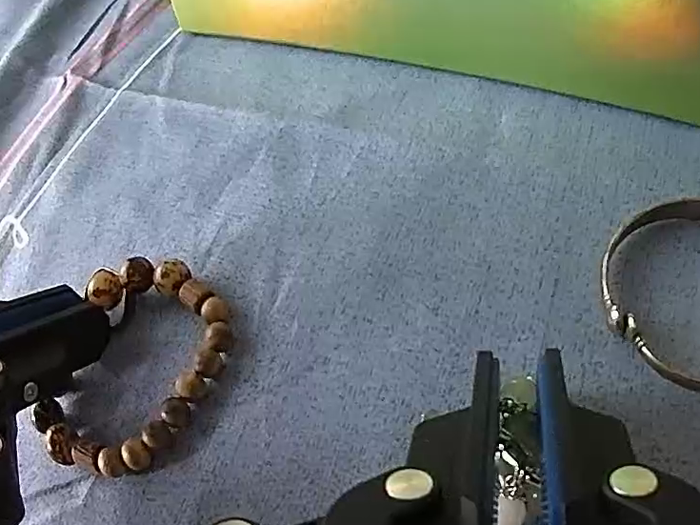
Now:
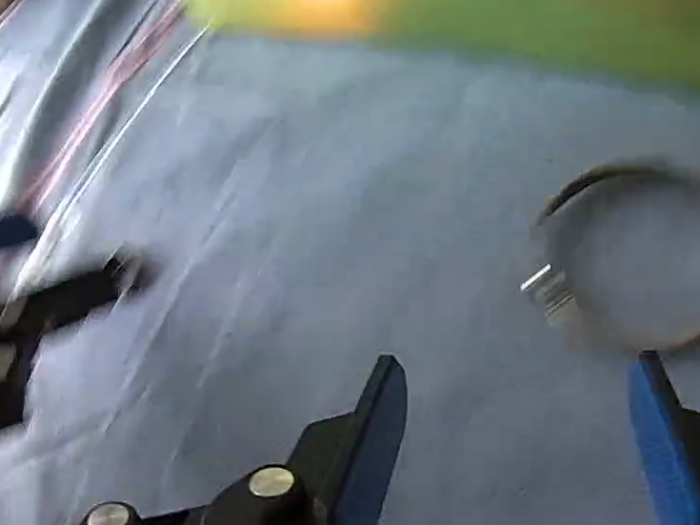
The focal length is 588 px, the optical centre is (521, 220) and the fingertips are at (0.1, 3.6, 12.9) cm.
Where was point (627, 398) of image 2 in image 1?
out of view
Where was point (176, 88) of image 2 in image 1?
[149, 91]
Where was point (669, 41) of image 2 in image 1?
out of view
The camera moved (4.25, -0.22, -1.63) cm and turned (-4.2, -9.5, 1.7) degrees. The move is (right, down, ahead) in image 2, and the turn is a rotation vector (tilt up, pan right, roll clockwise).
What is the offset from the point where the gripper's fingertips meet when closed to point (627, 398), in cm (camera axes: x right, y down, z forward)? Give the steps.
Same point in image 1: out of view, so can't triangulate
Estimated depth ≈ 14.0 cm
Right of the camera ≈ 2.6 cm
Down from the camera ≈ 4.5 cm
From the fingertips = (right, down, depth) - fingertips = (2.6, 4.5, 14.0) - (0.1, 3.6, 12.9) = (2.5, 0.9, 1.1) cm
Between the fingers? maybe
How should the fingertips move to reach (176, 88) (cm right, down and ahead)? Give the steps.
Same point in image 1: (149, 91)
Lens distortion: large, but it mostly cancels out here
Without the rotation = (149, 91) rotated by (4.2, 9.5, -1.7) degrees = (265, 67)
Shift in x = 265 - 176 = 89 px
Pixels from centre = 265 - 521 = -256 px
Depth = (focal length × move right - pixels from centre × move ahead) / shift = (588 × 4.25 - (-256) × (-1.63)) / 89 = (2499 - 417.28) / 89 = 2081.72 / 89 = 23.4 cm
Right of the camera ≈ -16.0 cm
Down from the camera ≈ -6.1 cm
From the fingertips = (right, down, depth) - fingertips = (-16.0, -6.1, 23.4) - (0.1, 3.6, 12.9) = (-16.1, -9.7, 10.5) cm
Between the fingers? no
